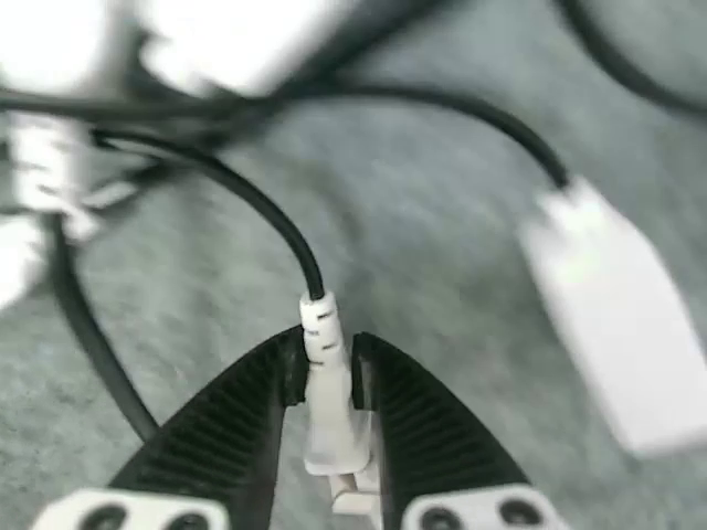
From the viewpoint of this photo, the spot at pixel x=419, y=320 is 12.7 cm away.
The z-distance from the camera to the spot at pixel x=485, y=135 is 10.6 cm.
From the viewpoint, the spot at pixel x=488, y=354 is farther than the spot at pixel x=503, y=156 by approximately 2.4 cm.
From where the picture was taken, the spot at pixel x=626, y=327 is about 9.7 cm away.
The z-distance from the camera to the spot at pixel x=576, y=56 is 9.8 cm.
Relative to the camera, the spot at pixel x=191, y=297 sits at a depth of 12.5 cm.
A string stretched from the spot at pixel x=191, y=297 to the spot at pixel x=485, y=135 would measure 8.0 cm.
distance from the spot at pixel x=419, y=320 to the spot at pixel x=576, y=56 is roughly 6.8 cm
